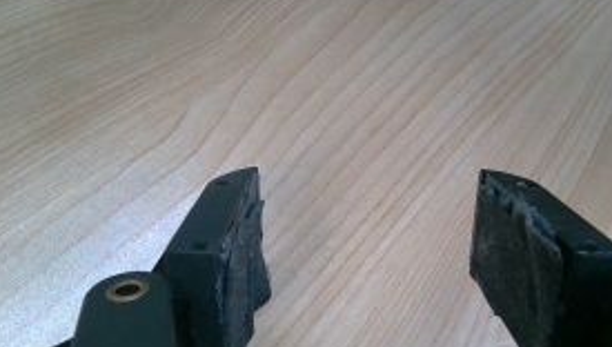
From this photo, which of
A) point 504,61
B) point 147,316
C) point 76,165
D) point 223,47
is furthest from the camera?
point 504,61

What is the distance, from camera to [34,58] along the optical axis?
0.514 ft

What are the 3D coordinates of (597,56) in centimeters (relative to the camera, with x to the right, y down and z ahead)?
(13.8, -5.5, 22.6)

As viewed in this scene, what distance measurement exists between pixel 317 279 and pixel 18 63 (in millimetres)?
115

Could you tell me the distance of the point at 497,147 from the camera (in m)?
0.187

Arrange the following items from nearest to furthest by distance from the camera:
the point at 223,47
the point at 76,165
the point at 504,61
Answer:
the point at 76,165 → the point at 223,47 → the point at 504,61

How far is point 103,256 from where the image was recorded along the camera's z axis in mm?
135

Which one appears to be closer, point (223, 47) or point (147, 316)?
point (147, 316)

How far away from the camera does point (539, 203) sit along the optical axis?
0.087 meters

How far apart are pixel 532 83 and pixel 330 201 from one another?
0.370 ft

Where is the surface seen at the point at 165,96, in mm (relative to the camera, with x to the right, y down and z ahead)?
(-46, -25, 162)

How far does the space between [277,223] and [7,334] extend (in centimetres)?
7.7

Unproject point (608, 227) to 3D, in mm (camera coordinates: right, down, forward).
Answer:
(118, 21, 183)

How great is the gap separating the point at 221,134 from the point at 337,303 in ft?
0.216

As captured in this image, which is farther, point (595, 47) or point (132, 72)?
point (595, 47)

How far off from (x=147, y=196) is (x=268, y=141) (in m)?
0.043

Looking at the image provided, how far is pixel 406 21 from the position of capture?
0.672 ft

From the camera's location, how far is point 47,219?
136mm

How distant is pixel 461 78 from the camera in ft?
0.650

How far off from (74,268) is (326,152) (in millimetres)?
85

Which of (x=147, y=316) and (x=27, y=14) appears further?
(x=27, y=14)

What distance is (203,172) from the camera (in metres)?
0.153

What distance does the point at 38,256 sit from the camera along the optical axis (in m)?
0.131
